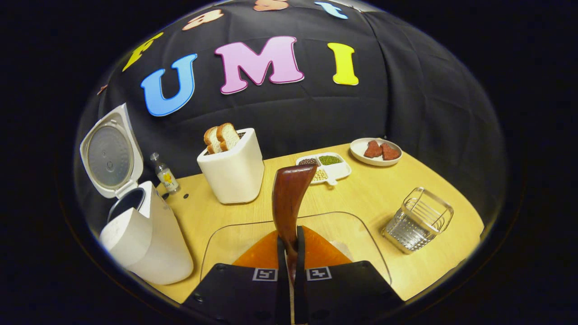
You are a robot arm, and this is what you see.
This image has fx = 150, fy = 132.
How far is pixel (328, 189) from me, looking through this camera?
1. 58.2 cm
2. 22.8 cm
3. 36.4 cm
3. 36.4 cm
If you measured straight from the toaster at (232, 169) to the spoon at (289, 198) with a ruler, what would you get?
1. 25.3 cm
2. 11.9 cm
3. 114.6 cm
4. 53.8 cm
1. 25.3 cm
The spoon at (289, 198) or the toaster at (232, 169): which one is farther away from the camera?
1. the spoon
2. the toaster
2. the toaster
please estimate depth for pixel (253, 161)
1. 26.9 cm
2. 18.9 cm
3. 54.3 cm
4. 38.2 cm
4. 38.2 cm
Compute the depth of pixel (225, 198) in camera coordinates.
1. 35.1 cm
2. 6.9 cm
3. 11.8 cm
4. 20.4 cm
1. 35.1 cm
